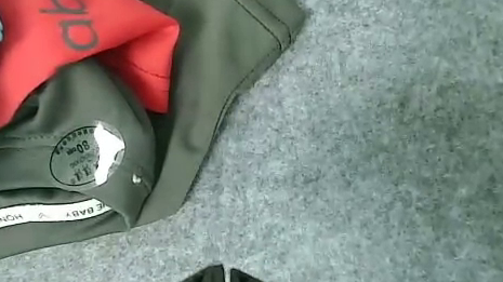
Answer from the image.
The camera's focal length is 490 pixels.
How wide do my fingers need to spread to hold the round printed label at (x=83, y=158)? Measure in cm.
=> 2.3cm.
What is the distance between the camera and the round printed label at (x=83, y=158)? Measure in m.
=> 0.198m.
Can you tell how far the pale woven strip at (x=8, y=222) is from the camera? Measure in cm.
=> 20.5cm.
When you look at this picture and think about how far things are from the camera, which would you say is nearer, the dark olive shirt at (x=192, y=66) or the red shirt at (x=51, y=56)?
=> The red shirt.
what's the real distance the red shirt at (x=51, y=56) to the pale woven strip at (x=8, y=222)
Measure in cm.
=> 7.6cm.
